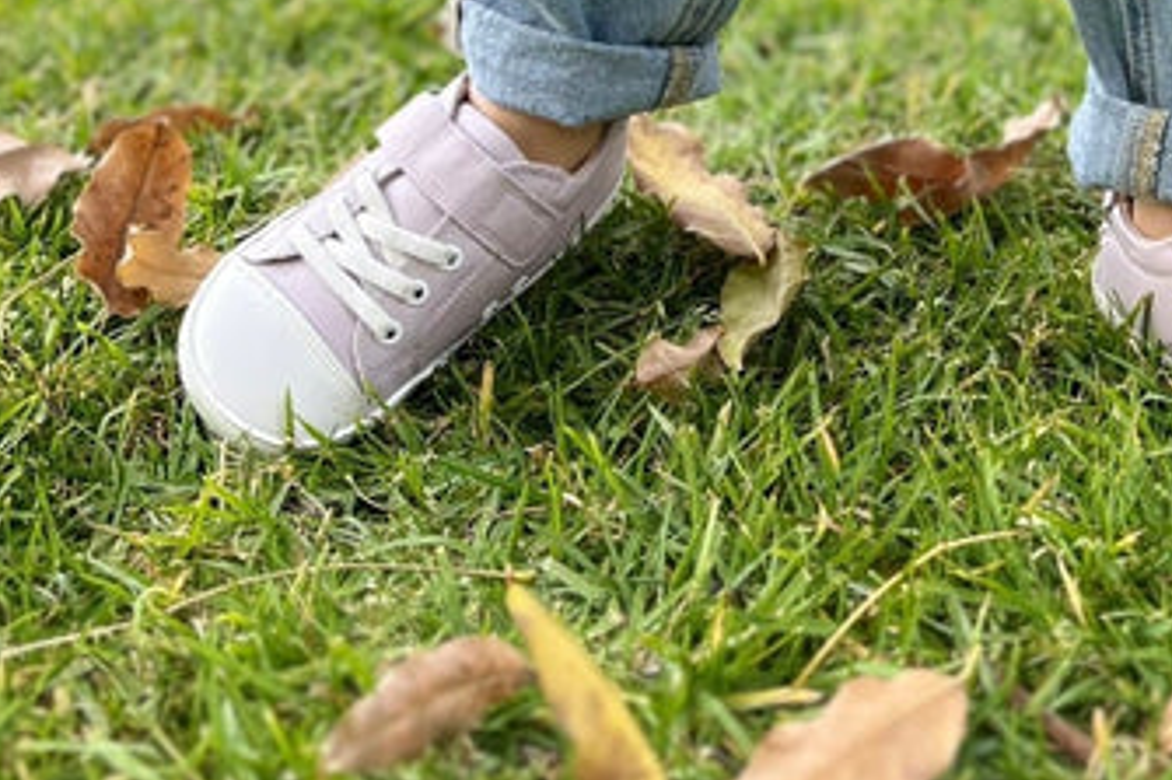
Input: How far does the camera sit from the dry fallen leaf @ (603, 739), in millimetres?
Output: 822 millimetres.
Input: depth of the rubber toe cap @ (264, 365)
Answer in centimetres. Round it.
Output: 99 centimetres.
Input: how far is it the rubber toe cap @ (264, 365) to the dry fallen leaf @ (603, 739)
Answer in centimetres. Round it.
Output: 22 centimetres.
